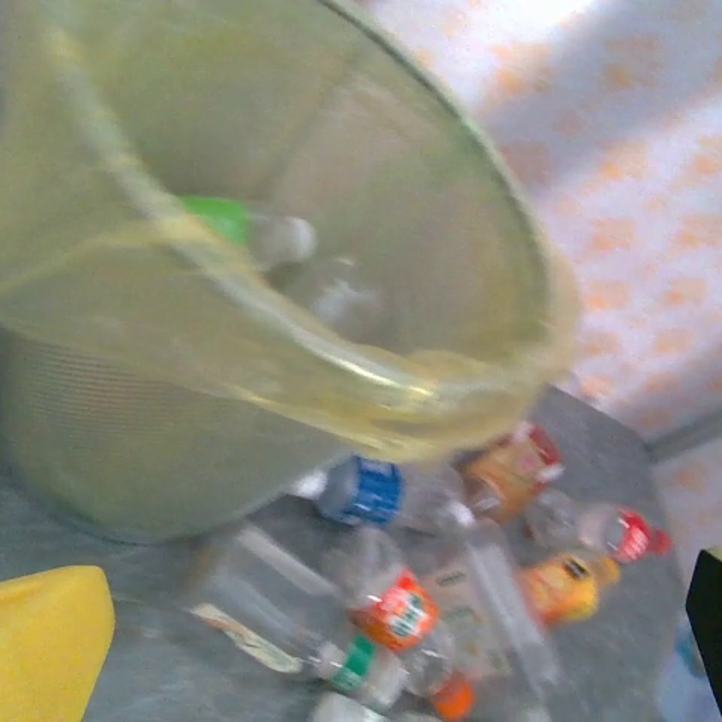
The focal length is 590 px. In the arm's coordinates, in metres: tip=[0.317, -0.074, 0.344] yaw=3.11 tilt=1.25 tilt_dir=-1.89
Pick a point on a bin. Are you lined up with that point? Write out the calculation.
Bin: at (260, 303)
Spot straight below the gripper: below the picture
Gap right in the picture ≈ -0.010 m
Gap up in the picture ≈ 0.097 m
Picture right, in the arm's axes = (cos(yaw), sin(yaw)) = (cos(3.11), sin(3.11)) = (-1.000, 0.032)
Picture up, in the arm's axes = (-sin(yaw), cos(yaw)) = (-0.032, -1.000)
Move = gap right × picture right + gap up × picture up = -0.010 × (-1.000, 0.032) + 0.097 × (-0.032, -1.000) = (0.007, -0.097) m
New position = tip + move = (0.317, -0.074) + (0.007, -0.097) = (0.324, -0.171) m
Distance to move = √(0.007² + (-0.097)²) = 0.097 m
Lined up (within 0.02 m)? 0.097 ≥ 0.02, so no
